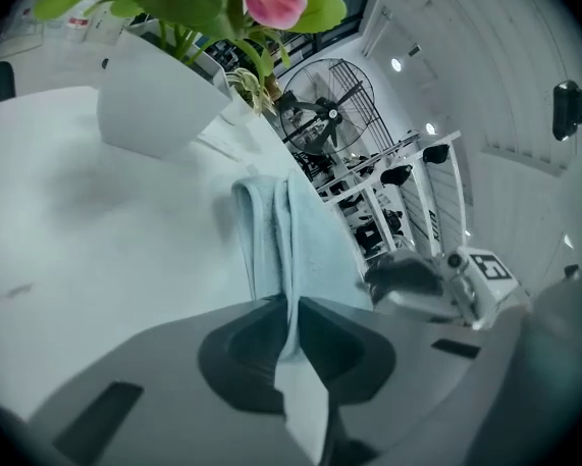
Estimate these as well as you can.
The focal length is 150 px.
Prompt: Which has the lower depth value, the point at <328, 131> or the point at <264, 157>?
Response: point at <264, 157>

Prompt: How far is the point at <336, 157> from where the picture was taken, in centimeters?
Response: 232.1

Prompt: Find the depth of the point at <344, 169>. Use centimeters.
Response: 212.4

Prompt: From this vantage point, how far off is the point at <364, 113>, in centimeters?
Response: 98.8

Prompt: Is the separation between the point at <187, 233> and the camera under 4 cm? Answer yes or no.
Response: No.

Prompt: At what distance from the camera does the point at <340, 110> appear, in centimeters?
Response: 97.1

